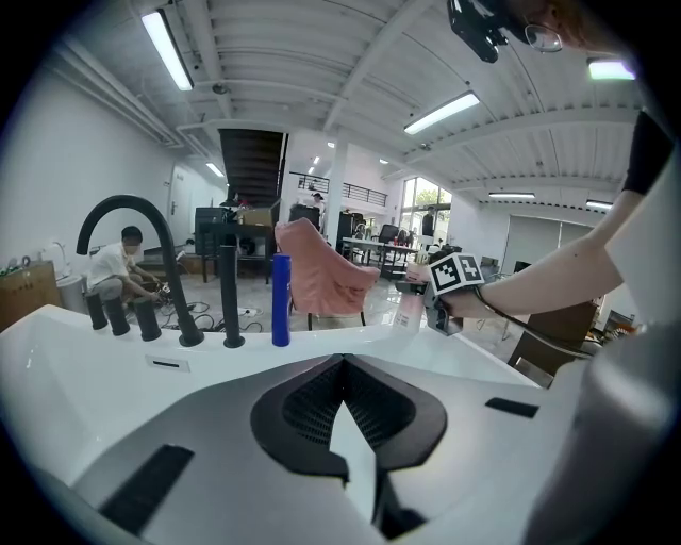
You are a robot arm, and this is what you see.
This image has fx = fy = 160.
<question>I'd like the distance from the camera to the bottle at pixel x=410, y=311.</question>
<answer>roughly 1.4 feet</answer>
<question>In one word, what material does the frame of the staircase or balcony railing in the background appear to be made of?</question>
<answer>Metal</answer>
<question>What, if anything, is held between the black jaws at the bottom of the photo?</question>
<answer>Nothing</answer>
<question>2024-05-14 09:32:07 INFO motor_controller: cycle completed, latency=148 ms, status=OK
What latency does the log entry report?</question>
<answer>148 ms</answer>
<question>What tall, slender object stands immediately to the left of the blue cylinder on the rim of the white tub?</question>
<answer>A slender black fixture stands immediately to the left of the blue cylinder.</answer>
